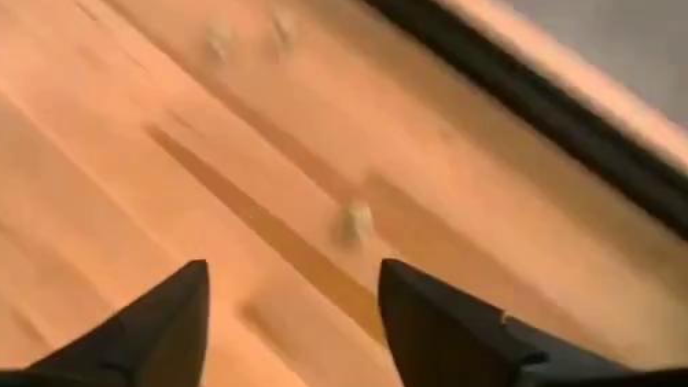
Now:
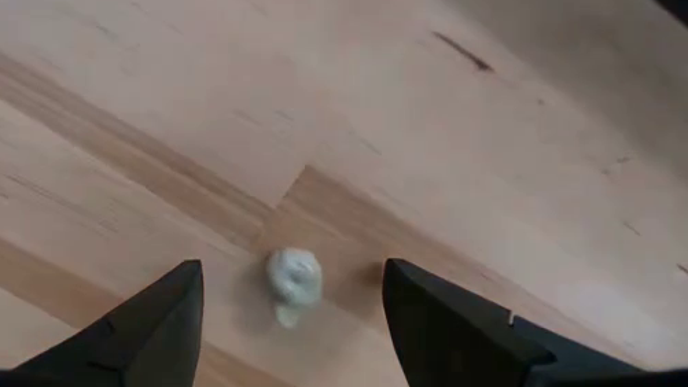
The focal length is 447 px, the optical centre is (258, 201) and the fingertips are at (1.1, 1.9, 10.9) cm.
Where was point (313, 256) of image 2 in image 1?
[369, 207]
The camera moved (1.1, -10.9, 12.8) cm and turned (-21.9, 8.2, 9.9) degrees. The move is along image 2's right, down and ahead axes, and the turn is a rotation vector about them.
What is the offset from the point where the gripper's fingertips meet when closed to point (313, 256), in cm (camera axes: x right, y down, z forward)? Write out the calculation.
Same point in image 1: (369, 207)
Lens distortion: small
With the camera's turn undone = (369, 207) rotated by (21.9, -8.2, -9.9) degrees = (292, 16)
Disparity in y = 16 - 256 = -240 px
Pixels from centre = 16 - 201 = -185 px
Depth = (focal length * move down - pixels from centre * move ahead) / disparity = (447 * (-10.9) - (-185) * 12.8) / (-240) = (-4872.3 - (-2368)) / (-240) = -2504.3 / (-240) = 10.4 cm
Right of the camera = (x - centre x) * depth / focal length = (313 - 258) * 10.4 / 447 = 1.3 cm
Down from the camera = (y - centre y) * depth / focal length = (256 - 201) * 10.4 / 447 = 1.3 cm
Offset = (right, down, depth) - fingertips = (1.3, 1.3, 10.4) - (1.1, 1.9, 10.9) = (0.2, -0.6, -0.5) cm
Between the fingers? yes
